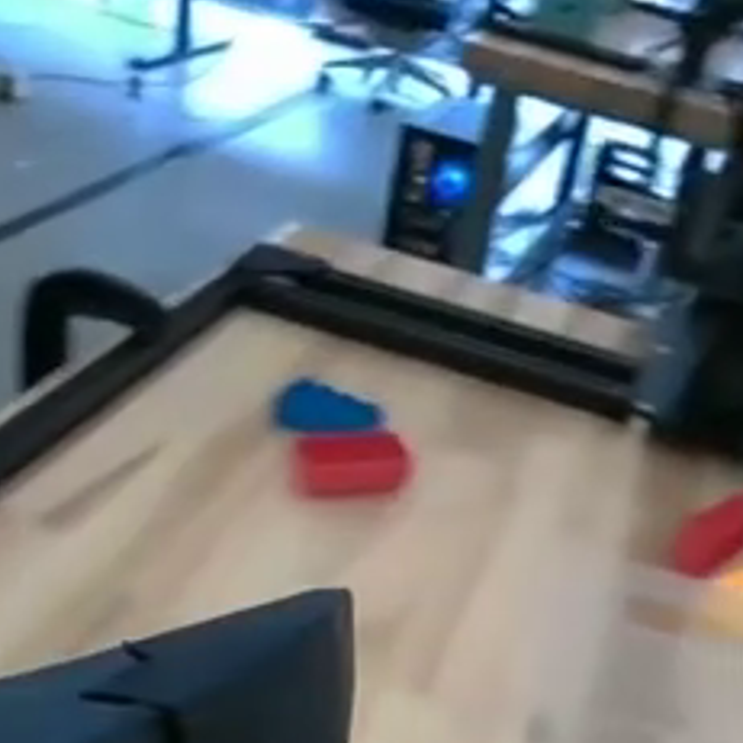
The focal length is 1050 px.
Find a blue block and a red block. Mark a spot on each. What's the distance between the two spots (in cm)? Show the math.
Blue block: pixel (316, 410), depth ~ 64.9 cm
Red block: pixel (345, 464), depth ~ 59.9 cm
Offset across the image ~ 4.1 cm
Depth offset = 64.9 - 59.9 = 5.0 cm
Straight-line distance = sqrt(offset across the image**2 + depth offset**2) = sqrt(4.1**2 + 5.0**2) = 6.5 cm
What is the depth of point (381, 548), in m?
0.570
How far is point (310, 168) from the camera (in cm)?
367.1
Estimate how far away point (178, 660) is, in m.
0.080
